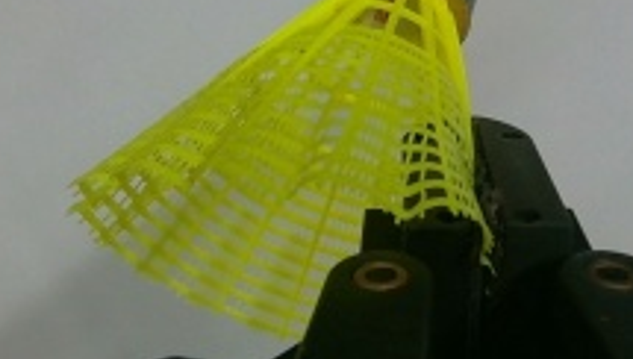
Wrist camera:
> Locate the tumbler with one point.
Tumbler not visible
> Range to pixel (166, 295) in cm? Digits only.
23.6
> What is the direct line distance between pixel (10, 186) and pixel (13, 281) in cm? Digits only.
3.8
